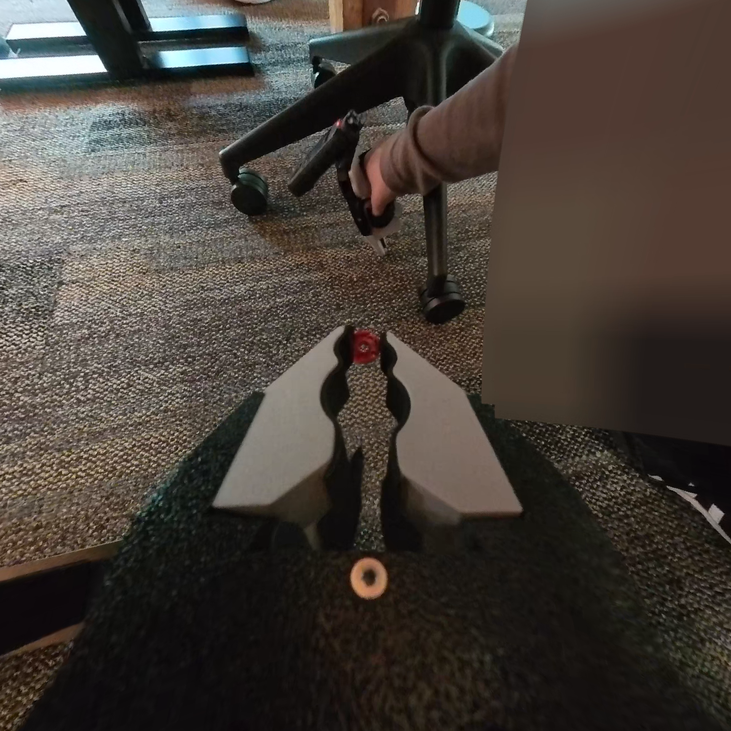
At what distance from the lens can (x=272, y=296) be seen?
0.48 metres

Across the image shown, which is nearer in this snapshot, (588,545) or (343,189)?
(588,545)

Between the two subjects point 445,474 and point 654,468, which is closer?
point 445,474

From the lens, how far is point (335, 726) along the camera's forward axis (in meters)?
0.04

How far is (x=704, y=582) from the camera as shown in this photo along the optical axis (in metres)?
0.34

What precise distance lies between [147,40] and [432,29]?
2.735 feet

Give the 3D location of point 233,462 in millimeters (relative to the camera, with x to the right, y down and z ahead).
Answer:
(-32, 23, 73)

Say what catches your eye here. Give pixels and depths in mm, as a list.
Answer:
- black shoe (696, 470): 333 mm
- grey-brown sleeve (431, 158): 311 mm

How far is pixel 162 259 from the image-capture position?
501mm

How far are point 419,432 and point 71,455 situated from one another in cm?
48.1

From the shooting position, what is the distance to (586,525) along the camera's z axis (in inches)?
2.41

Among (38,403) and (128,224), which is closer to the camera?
(38,403)

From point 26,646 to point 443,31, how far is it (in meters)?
0.81

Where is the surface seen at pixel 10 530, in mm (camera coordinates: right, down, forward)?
(-391, 181, 338)

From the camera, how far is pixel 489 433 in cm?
8.2

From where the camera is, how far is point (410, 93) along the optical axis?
1.467 ft

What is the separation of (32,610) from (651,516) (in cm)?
64.0

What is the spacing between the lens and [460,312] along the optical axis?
0.46 metres
